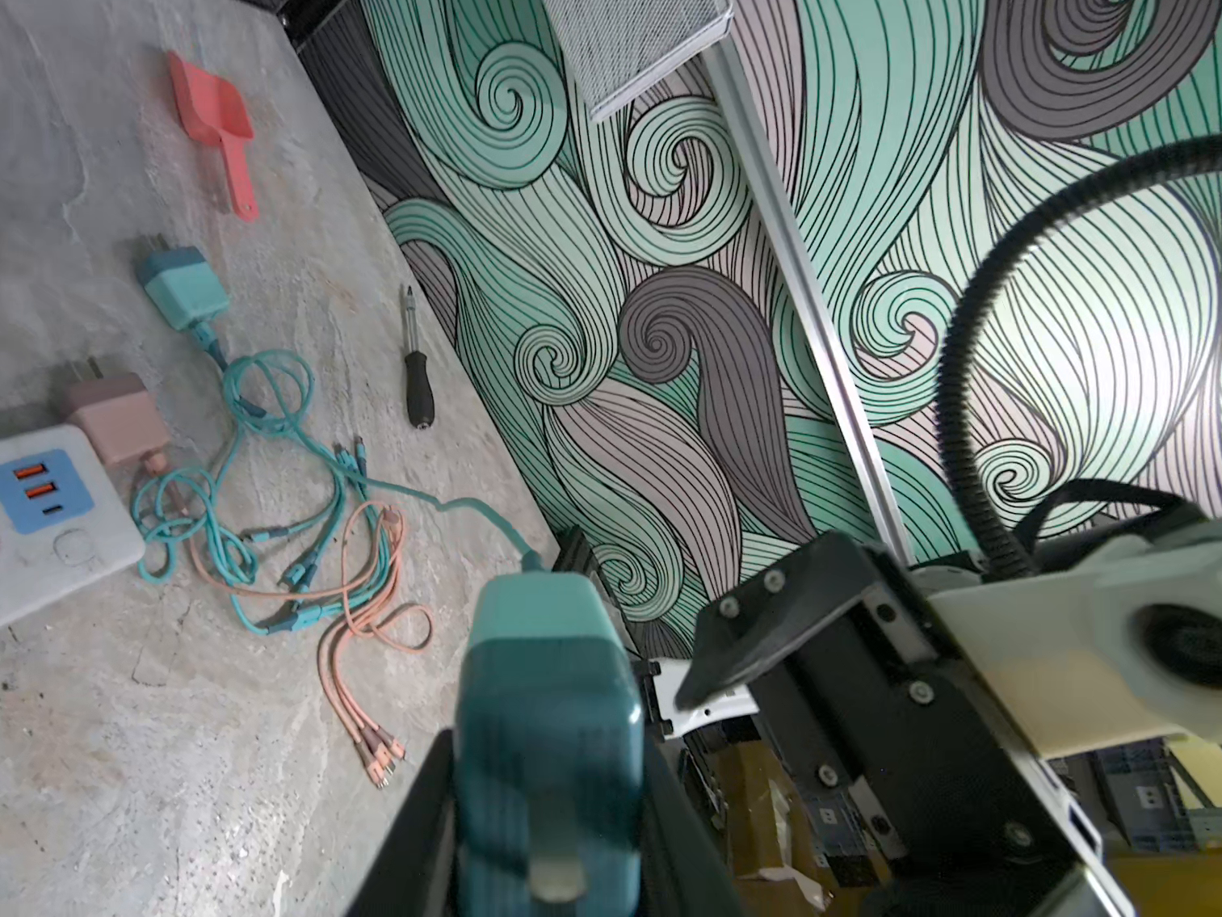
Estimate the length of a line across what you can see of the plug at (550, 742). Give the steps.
Physical span: about 2.7 cm
Opposite edges: (452, 742), (644, 742)
Span in the image = 644 - 452 = 192 px
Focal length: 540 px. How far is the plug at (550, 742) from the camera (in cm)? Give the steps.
Depth = focal length * physical span / span in the image = 540 * 2.7 / 192 = 7.6 cm
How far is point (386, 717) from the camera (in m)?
0.436
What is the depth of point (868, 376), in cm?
65.1
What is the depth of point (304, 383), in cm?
47.9
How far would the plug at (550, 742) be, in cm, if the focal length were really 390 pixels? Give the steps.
Depth = focal length * physical span / span in the image = 390 * 2.7 / 192 = 5.5 cm
